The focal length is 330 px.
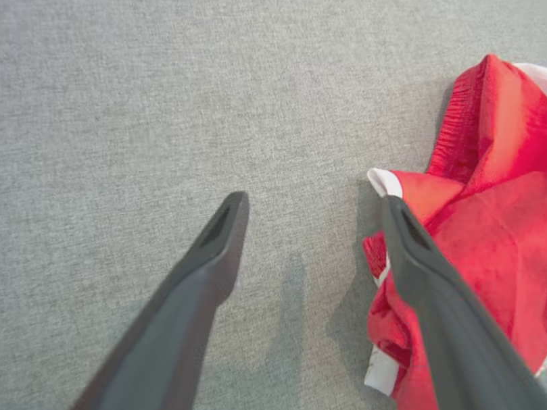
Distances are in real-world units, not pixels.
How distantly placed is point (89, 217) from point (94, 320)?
0.046 m

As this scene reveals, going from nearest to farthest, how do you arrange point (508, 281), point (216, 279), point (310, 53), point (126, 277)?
point (216, 279)
point (508, 281)
point (126, 277)
point (310, 53)

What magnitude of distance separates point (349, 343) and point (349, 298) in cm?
2.4

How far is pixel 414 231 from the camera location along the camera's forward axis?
3.37 inches

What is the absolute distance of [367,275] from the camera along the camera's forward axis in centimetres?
18.6

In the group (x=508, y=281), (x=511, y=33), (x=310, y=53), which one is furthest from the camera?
(x=511, y=33)

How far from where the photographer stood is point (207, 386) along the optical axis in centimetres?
15.9

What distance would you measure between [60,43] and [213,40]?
78mm

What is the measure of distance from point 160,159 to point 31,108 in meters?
0.063

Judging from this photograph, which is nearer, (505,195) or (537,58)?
(505,195)

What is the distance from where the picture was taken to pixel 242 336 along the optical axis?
0.166 meters

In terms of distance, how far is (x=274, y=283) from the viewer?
0.173 metres

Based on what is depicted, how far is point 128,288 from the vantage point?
0.514ft

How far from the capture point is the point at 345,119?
20.0 cm

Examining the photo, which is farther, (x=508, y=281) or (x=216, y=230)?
(x=508, y=281)

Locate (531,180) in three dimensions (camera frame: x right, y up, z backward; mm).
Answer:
(126, 12, -150)

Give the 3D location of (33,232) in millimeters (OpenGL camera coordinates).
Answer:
(-105, -12, -151)

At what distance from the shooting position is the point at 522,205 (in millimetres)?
142

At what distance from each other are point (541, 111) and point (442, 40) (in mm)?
103

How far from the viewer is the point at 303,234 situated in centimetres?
18.0

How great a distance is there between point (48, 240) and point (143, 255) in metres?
0.040

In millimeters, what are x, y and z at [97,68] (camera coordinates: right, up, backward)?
(-90, 71, -172)
